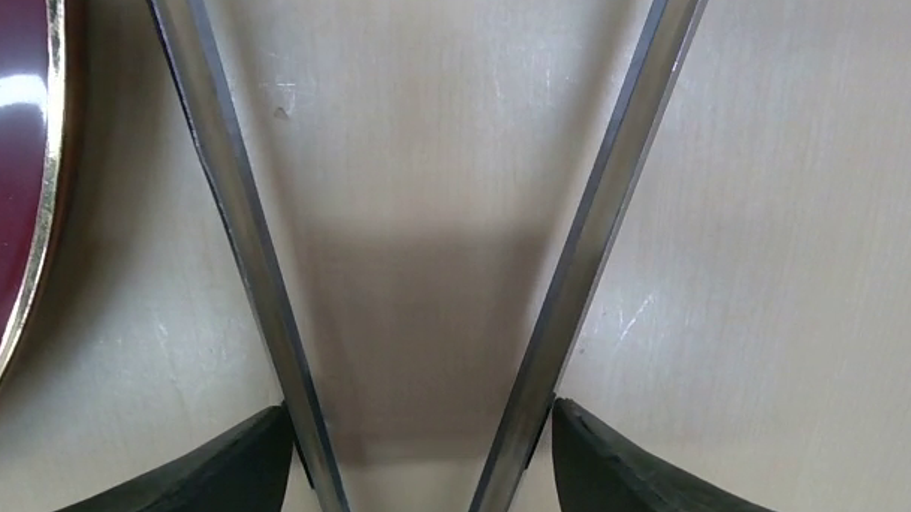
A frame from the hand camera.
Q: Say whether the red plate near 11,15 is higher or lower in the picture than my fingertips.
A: Higher.
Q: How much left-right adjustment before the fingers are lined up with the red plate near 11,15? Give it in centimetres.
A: 7.5 centimetres to the left.
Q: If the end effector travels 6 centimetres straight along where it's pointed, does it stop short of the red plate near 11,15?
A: No.
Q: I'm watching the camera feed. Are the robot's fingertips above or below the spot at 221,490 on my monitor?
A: Above.
